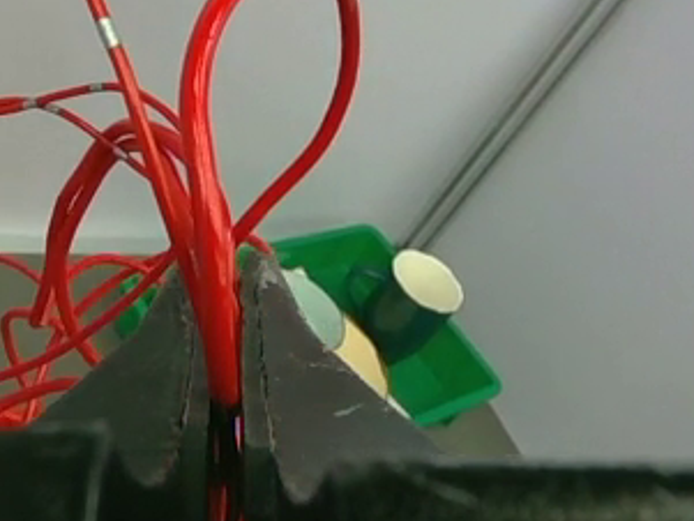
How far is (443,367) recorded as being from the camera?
1.051 metres

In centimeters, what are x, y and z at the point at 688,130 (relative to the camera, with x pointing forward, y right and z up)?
(94.9, 34.1, 13.4)

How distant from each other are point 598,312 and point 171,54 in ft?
1.777

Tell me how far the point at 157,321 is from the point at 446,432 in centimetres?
92.9

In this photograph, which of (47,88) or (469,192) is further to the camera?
(469,192)

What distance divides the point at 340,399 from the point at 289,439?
0.012 m

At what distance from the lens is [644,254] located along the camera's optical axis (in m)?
0.987

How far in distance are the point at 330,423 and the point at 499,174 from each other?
107.5 centimetres

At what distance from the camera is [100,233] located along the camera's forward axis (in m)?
0.950

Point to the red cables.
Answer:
[208, 102]

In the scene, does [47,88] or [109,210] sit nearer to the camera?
[47,88]

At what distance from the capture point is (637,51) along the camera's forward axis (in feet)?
3.243

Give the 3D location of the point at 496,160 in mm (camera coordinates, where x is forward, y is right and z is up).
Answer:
(1134, 181, 125)

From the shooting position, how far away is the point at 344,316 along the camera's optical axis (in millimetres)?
995

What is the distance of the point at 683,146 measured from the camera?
3.130ft

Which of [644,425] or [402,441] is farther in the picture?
[644,425]

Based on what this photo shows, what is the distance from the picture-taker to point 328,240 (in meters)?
1.045

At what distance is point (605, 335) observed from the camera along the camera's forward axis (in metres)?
1.024
